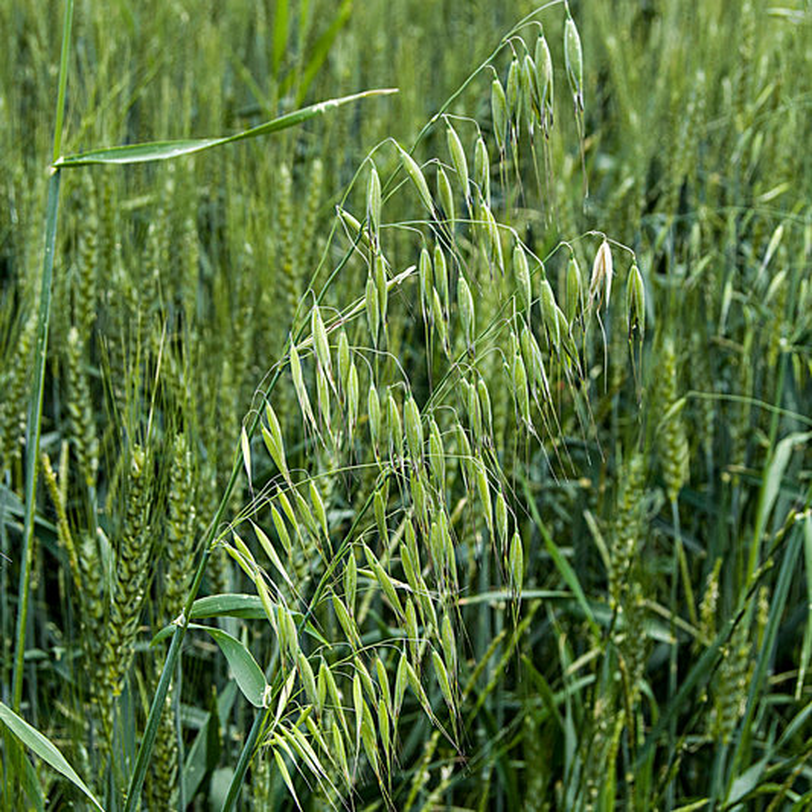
Q1. What does the green leaf seen at (206, 143) measure lengthwise?
A1. Approximately 100 millimetres.

Q2. The green seed pod seen at (573, 60) length?
A2. 27 millimetres.

Q3. The green seed pod seen at (573, 60): how wide?
A3. Roughly 5 millimetres.

